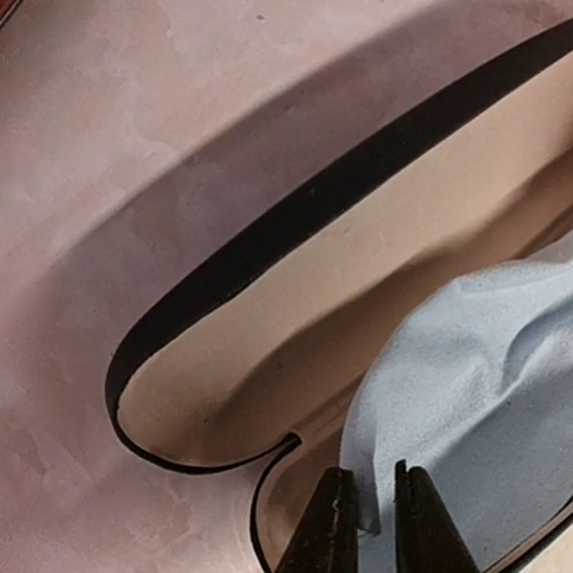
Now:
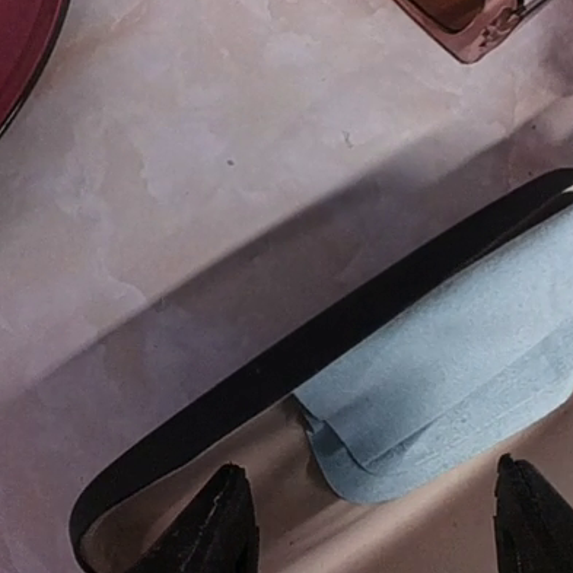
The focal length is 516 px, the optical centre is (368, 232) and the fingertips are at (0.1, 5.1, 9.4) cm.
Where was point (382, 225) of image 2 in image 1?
[417, 75]
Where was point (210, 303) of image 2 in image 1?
[244, 157]
